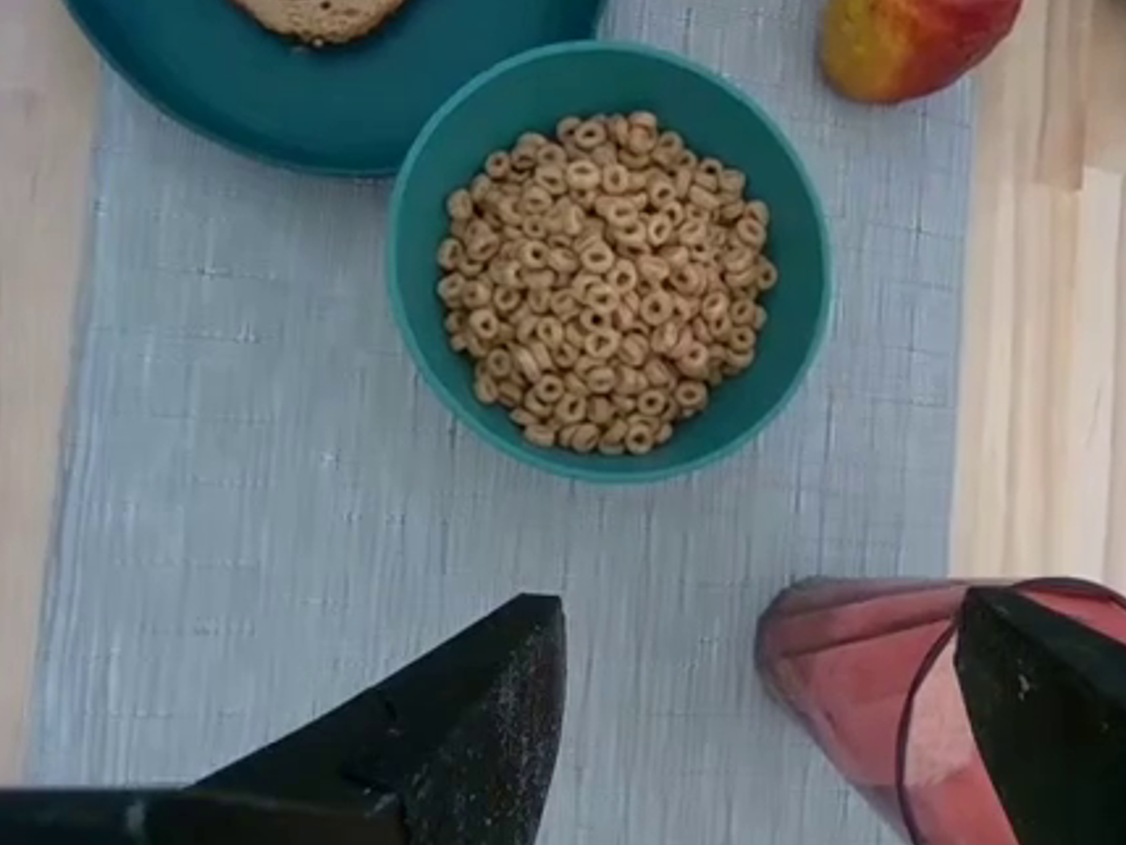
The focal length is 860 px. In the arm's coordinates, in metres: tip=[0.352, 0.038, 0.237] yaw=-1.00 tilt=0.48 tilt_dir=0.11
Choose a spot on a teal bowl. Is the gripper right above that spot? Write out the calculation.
Teal bowl: at (607, 250)
Going straight down, the gripper lands at: (577, 554)
Error right in the image ≈ 0.002 m
Error up in the image ≈ 0.107 m
Image right, in the arm's axes = (cos(yaw), sin(yaw)) = (cos(-1.00), sin(-1.00)) = (0.540, -0.841)
Image up, in the arm's axes = (-sin(yaw), cos(yaw)) = (0.841, 0.540)
Move = error right · image right + error up · image up = 0.002 · (0.540, -0.841) + 0.107 · (0.841, 0.540) = (0.091, 0.056) m
Goal = tip + move = (0.352, 0.038) + (0.091, 0.056) = (0.443, 0.094) m
Distance to move = √(0.091² + 0.056²) = 0.107 m
Lined up (within 0.02 m)? 0.107 ≥ 0.02, so no
